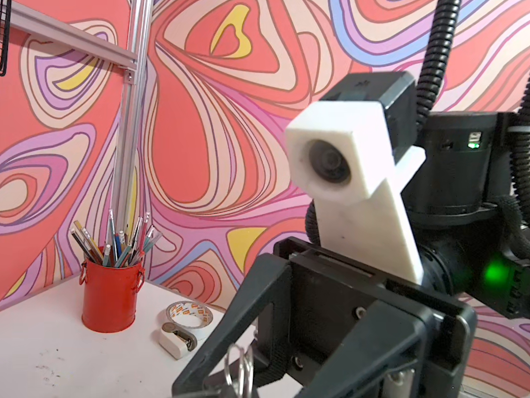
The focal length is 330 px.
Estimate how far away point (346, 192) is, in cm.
12.9
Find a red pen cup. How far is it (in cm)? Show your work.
Location: (113, 286)
Edges: (112, 267), (112, 332)
Size in the image = 332 - 267 = 65 px
True size: about 11.4 cm
Depth = focal length * true size / size in the image = 330 * 11.4 / 65 = 57.9 cm
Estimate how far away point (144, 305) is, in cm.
67.5
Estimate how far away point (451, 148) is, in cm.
17.1
